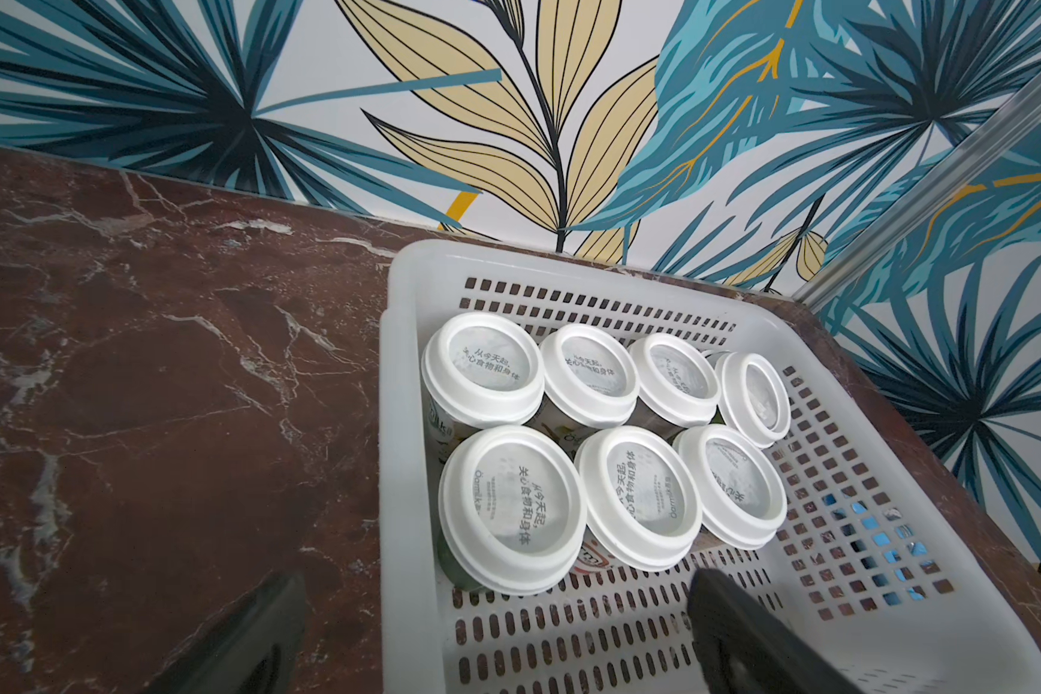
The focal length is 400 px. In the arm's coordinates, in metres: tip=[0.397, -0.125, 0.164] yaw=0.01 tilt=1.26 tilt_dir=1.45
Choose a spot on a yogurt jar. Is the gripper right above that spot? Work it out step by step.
Yogurt jar: at (510, 498)
Going straight down, the gripper lands at: (441, 630)
Error right in the image ≈ 0.036 m
Error up in the image ≈ 0.059 m
Image right, in the arm's axes = (cos(yaw), sin(yaw)) = (cos(0.01), sin(0.01)) = (1.000, 0.010)
Image up, in the arm's axes = (-sin(yaw), cos(yaw)) = (-0.010, 1.000)
Move = error right · image right + error up · image up = 0.036 · (1.000, 0.010) + 0.059 · (-0.010, 1.000) = (0.035, 0.059) m
New position = tip + move = (0.397, -0.125) + (0.035, 0.059) = (0.432, -0.066) m
Length of the move = √(0.035² + 0.059²) = 0.069 m
Lined up (within 0.02 m)? 0.069 ≥ 0.02, so no
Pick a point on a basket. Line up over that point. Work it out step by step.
Basket: at (870, 578)
Going straight down, the gripper lands at: (441, 630)
Error right in the image ≈ 0.310 m
Error up in the image ≈ 0.060 m
Image right, in the arm's axes = (cos(yaw), sin(yaw)) = (cos(0.01), sin(0.01)) = (1.000, 0.010)
Image up, in the arm's axes = (-sin(yaw), cos(yaw)) = (-0.010, 1.000)
Move = error right · image right + error up · image up = 0.310 · (1.000, 0.010) + 0.060 · (-0.010, 1.000) = (0.309, 0.063) m
New position = tip + move = (0.397, -0.125) + (0.309, 0.063) = (0.706, -0.062) m
Length of the move = √(0.309² + 0.063²) = 0.315 m
Lined up before the move (within 0.02 m)? 0.315 ≥ 0.02, so no
